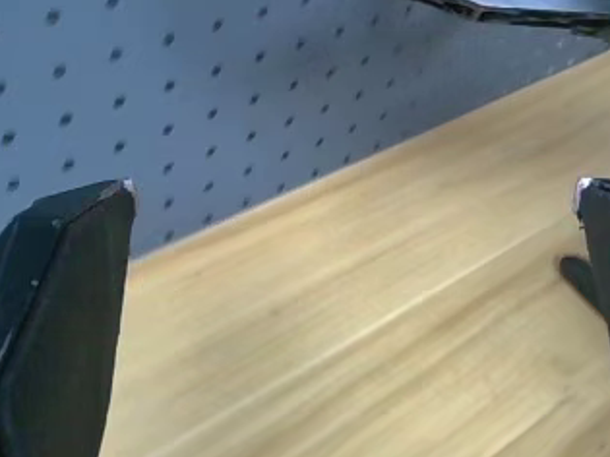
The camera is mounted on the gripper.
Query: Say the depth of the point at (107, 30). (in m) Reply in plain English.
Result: 0.288 metres or so.
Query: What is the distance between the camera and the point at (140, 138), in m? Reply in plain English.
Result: Roughly 0.339 metres.
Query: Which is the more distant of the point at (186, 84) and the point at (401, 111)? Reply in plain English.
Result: The point at (401, 111), it's more distant.
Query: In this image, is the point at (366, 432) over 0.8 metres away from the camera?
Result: nope
